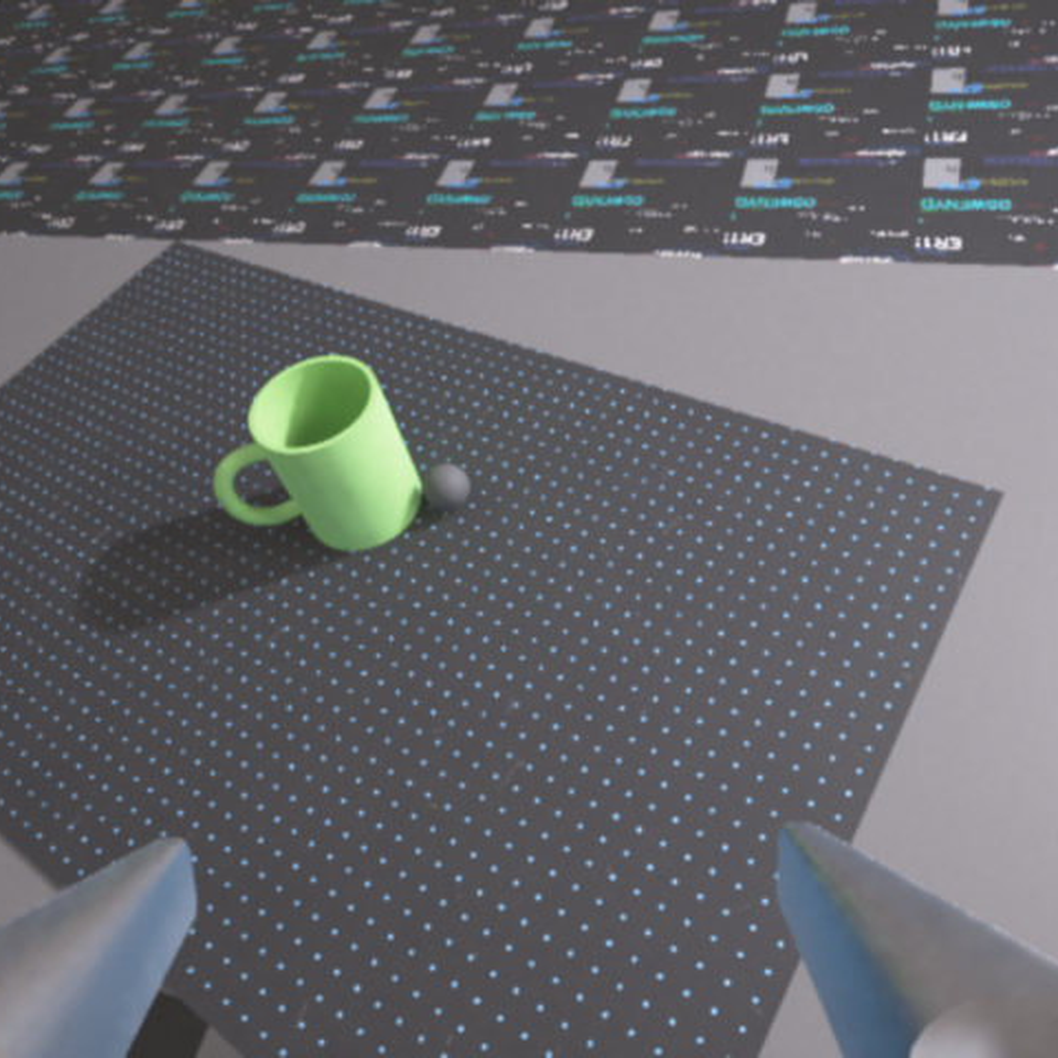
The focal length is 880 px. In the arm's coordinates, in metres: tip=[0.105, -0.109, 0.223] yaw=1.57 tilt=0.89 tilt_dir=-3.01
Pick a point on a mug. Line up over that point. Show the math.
Mug: at (338, 474)
Spot straight below the gripper: (614, 1043)
Offset right in the image ~ -0.121 m
Offset up in the image ~ 0.266 m
Image right, in the arm's axes = (cos(yaw), sin(yaw)) = (cos(1.57), sin(1.57)) = (0.001, 1.000)
Image up, in the arm's axes = (-sin(yaw), cos(yaw)) = (-1.000, 0.001)
Move = offset right * image right + offset up * image up = -0.121 * (0.001, 1.000) + 0.266 * (-1.000, 0.001) = (-0.266, -0.121) m
Target = tip + move = (0.105, -0.109) + (-0.266, -0.121) = (-0.161, -0.230) m
Distance to move = sqrt((-0.266)**2 + (-0.121)**2) = 0.292 m
Lined up already (within 0.02 m)? 0.292 >= 0.02, so no
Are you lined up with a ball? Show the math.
Ball: at (446, 486)
Spot straight below the gripper: (614, 1043)
Offset right in the image ~ -0.072 m
Offset up in the image ~ 0.284 m
Image right, in the arm's axes = (cos(yaw), sin(yaw)) = (cos(1.57), sin(1.57)) = (0.001, 1.000)
Image up, in the arm's axes = (-sin(yaw), cos(yaw)) = (-1.000, 0.001)
Move = offset right * image right + offset up * image up = -0.072 * (0.001, 1.000) + 0.284 * (-1.000, 0.001) = (-0.284, -0.072) m
Target = tip + move = (0.105, -0.109) + (-0.284, -0.072) = (-0.179, -0.181) m
Distance to move = sqrt((-0.284)**2 + (-0.072)**2) = 0.293 m
Lined up (within 0.02 m)? 0.293 >= 0.02, so no
